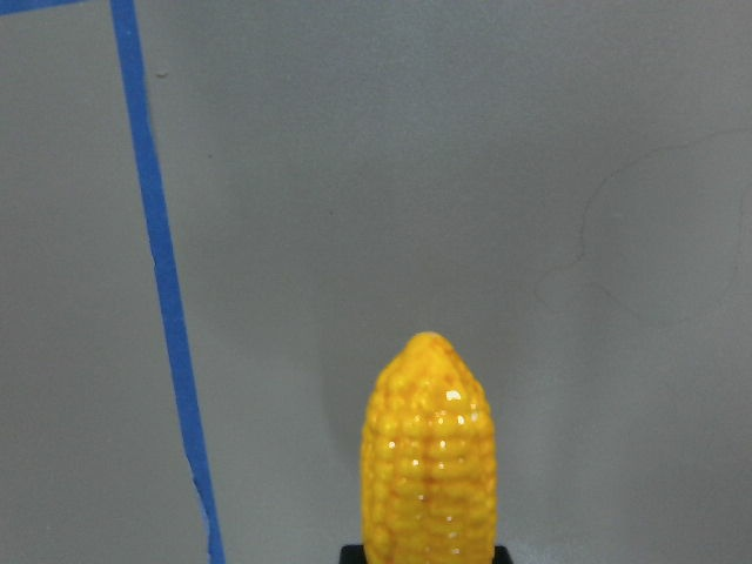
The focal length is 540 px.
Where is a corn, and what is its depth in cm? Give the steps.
Pixel: (427, 447)
Endpoints: (361, 448), (494, 448)
Span in pixels = 494 - 361 = 133 px
Physical span: about 3.5 cm
Distance from the camera = focal length * physical span / span in pixels = 540 * 3.5 / 133 = 14.2 cm
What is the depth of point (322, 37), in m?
0.216
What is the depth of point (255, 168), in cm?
22.4
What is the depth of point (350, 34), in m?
0.215
